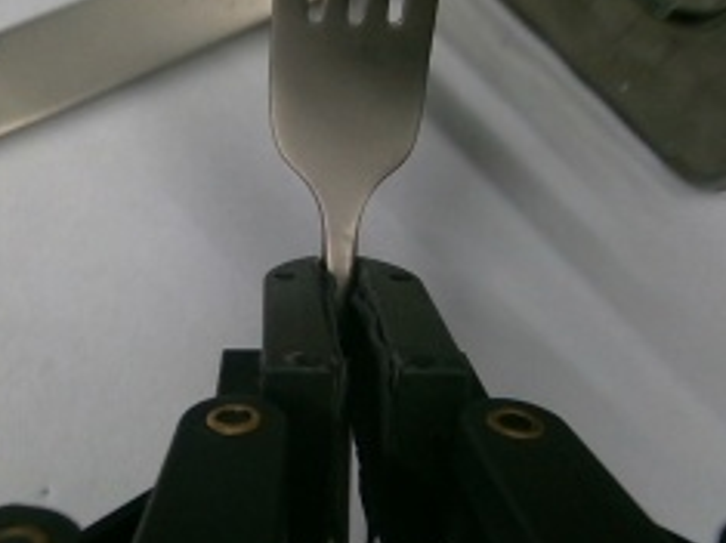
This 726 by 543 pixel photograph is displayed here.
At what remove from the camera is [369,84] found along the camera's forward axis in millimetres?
82

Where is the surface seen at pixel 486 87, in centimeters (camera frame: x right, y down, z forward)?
(2.6, -3.9, 14.7)

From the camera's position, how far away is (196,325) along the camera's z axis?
13.4 centimetres

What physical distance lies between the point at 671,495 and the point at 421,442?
0.09 metres

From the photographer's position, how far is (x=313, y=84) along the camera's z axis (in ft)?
0.27

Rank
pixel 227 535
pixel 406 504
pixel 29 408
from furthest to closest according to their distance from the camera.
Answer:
pixel 29 408, pixel 406 504, pixel 227 535

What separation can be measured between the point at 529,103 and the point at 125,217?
0.09 meters

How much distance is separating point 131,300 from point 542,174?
8.9cm

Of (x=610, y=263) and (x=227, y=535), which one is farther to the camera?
(x=610, y=263)

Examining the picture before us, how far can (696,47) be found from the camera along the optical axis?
4.81 inches

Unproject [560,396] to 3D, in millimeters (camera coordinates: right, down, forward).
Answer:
(39, 25, 143)

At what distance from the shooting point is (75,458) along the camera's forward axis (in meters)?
0.13

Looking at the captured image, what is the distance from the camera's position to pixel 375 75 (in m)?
0.08

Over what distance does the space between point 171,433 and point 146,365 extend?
15 mm

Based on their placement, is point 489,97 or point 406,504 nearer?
point 406,504

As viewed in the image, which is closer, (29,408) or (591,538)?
(591,538)

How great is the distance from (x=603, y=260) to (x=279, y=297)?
8.4 centimetres

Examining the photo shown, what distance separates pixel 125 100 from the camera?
136 mm

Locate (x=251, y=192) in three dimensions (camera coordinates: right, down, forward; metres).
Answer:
(-0.023, -0.016, 0.137)

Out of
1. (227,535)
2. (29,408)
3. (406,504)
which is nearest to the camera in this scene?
(227,535)

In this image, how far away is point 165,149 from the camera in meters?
0.14

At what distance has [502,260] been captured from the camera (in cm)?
14.4

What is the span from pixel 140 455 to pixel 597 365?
9.4 cm
